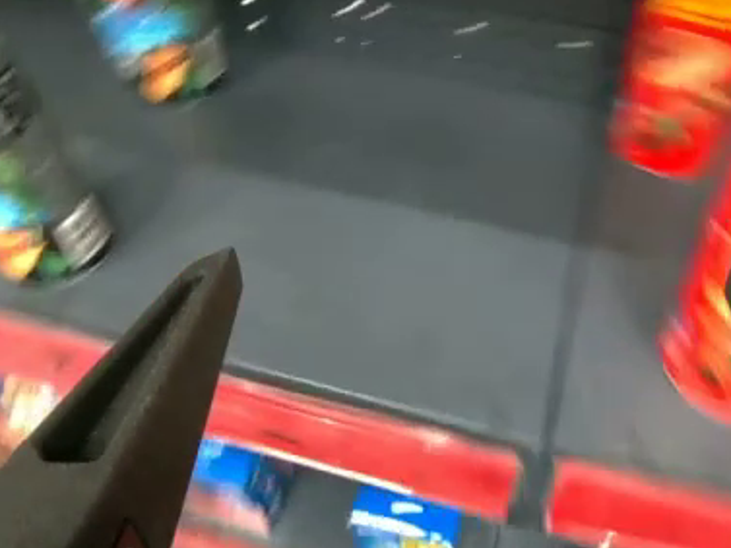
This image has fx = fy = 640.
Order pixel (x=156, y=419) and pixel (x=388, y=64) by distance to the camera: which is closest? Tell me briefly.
Pixel (x=156, y=419).
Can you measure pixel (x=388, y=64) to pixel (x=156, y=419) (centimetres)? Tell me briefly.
My estimate is 45.4cm.
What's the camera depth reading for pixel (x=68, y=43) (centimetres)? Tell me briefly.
The depth is 55.7cm.
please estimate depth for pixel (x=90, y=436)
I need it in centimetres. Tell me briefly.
Somewhere near 8.7cm.
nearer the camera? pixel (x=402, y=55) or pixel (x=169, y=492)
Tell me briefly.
The nearer one is pixel (x=169, y=492).
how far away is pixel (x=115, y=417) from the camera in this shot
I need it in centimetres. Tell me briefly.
Roughly 8.9cm from the viewpoint.
